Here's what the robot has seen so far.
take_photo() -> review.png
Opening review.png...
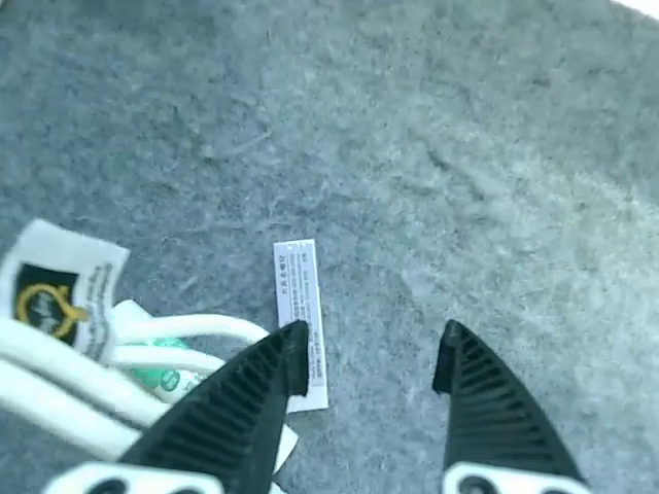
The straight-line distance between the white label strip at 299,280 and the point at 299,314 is 13 mm.
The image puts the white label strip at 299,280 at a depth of 175 mm.
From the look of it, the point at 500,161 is 180 mm from the camera.
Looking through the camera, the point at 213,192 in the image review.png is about 181 mm away.
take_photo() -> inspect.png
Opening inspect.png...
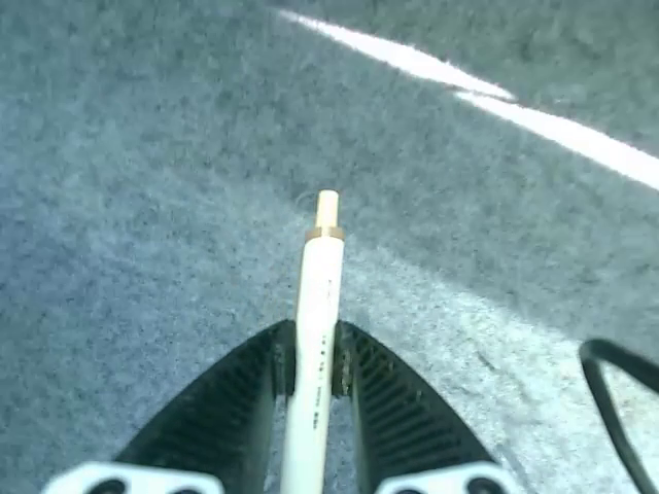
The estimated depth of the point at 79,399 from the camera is 196 mm.
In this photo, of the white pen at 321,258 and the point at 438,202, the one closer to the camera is the white pen at 321,258.
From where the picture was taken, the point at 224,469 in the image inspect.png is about 79 mm away.
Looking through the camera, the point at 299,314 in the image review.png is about 173 mm away.
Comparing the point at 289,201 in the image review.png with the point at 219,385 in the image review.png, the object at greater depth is the point at 289,201 in the image review.png.
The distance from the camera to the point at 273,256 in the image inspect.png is 190 mm.
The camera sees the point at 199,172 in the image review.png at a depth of 182 mm.
